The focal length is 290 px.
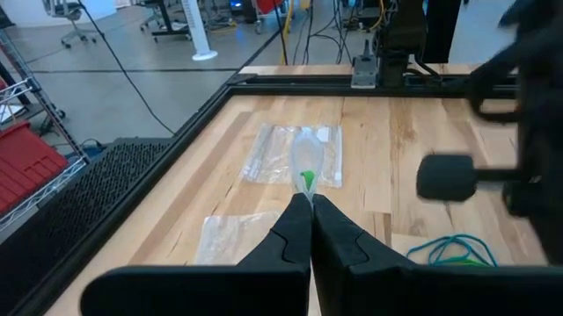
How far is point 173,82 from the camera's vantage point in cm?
282.4

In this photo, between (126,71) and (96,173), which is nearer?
(96,173)

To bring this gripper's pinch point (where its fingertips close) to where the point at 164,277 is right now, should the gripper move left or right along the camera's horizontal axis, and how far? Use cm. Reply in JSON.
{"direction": "left", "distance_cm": 2.5}

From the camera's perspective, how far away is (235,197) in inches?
16.46

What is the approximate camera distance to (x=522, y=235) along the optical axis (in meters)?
0.314

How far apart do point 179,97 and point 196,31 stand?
1.094m

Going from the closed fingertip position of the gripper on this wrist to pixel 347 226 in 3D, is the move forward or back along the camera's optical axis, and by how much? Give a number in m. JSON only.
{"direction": "back", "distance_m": 0.033}

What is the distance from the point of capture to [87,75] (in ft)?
10.861

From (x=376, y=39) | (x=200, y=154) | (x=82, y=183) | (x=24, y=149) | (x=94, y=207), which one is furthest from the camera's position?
(x=24, y=149)

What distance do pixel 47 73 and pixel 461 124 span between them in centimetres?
464.8

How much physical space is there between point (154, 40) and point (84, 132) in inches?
103.95

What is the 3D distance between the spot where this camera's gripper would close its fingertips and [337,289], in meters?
0.044

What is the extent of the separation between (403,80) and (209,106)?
41.4 cm

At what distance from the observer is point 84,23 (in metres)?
4.525

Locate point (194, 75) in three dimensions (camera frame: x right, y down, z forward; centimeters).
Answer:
(-91.2, -88.0, 291.4)

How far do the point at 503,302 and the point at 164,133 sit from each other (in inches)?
86.64

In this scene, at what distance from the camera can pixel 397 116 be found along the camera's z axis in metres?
0.534

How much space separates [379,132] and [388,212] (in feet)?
0.603

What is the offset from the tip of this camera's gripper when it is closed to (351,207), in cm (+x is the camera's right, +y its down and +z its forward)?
(7.9, 4.3, 26.7)

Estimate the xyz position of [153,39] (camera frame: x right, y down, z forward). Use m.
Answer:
(-2.014, -1.884, 4.373)

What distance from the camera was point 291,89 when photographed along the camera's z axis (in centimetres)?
65.1

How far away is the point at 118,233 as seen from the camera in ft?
1.277

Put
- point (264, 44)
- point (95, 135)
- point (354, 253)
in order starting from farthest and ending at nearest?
point (264, 44), point (95, 135), point (354, 253)

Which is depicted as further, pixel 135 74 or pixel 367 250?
pixel 135 74

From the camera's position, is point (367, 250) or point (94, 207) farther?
point (94, 207)

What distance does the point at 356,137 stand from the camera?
497mm

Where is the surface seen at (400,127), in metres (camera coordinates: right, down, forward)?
(0.207, -0.059, 0.505)
